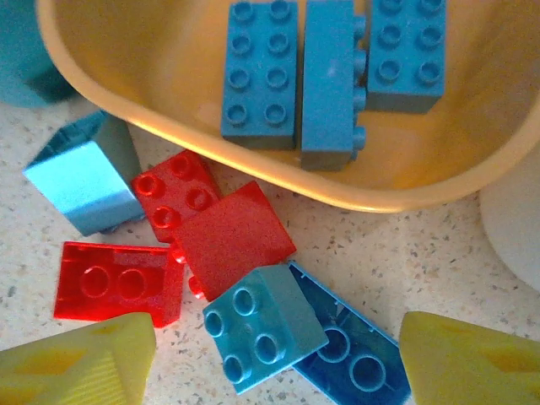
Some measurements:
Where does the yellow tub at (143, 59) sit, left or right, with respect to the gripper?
Left.
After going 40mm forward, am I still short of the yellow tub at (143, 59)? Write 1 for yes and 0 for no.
1
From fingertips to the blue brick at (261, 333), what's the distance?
Approx. 15mm.
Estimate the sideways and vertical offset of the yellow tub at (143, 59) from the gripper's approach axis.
Left 62mm; up 66mm.
